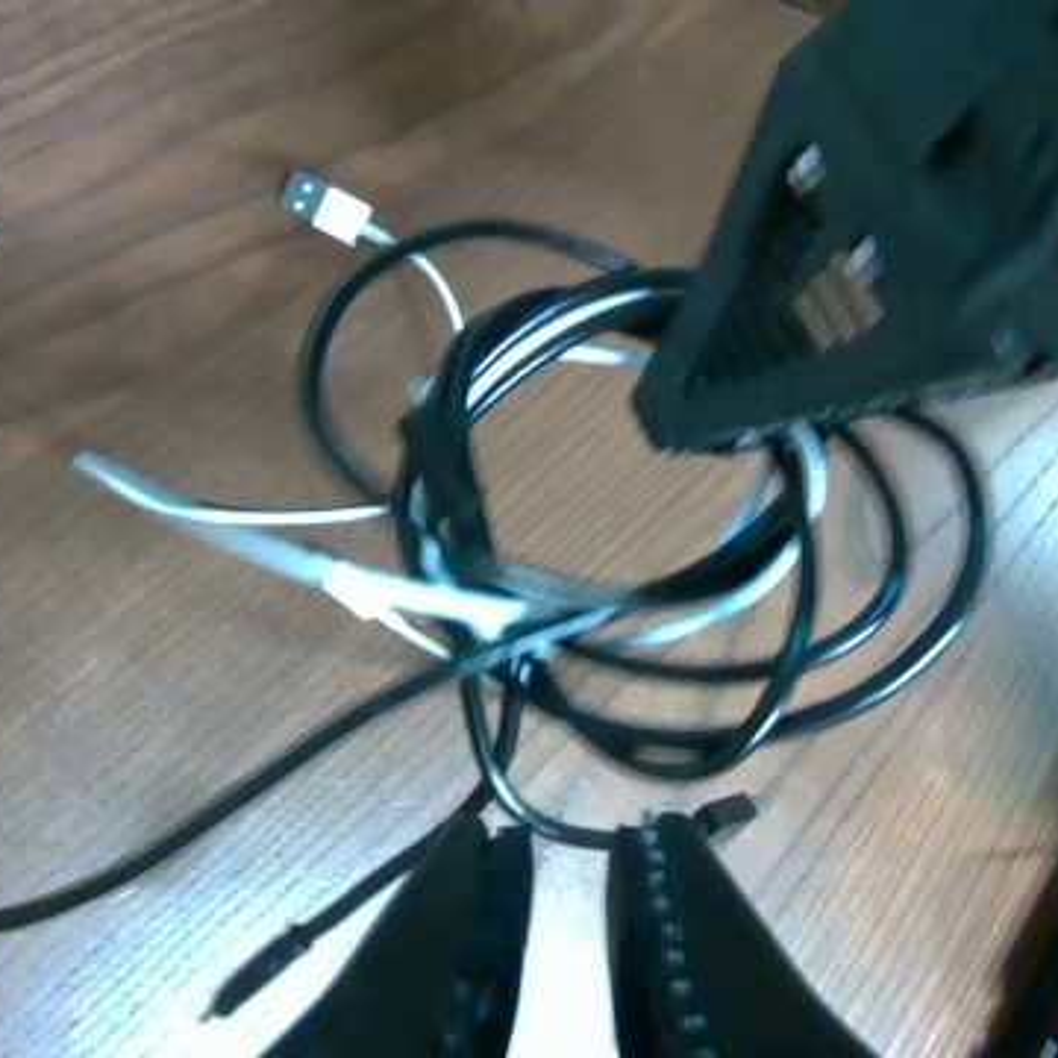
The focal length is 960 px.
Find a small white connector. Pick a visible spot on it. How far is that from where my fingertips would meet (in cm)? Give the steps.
Where the fingertips would meet: at (564, 868), depth ≈ 9.5 cm
Small white connector: at (327, 207), depth ≈ 30.4 cm
Ahead = object depth - fingertip depth = 30.4 - 9.5 = 20.9 cm
Right of the fingertips ≈ -7.8 cm
Down from the fingertips ≈ -13.7 cm
Straight-line distance = √(ahead² + right² + down²) = √(20.9² + (-7.8)² + (-13.7)²) = 26.2 cm
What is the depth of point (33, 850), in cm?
24.1
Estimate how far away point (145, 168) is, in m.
0.282
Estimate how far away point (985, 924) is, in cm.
38.5
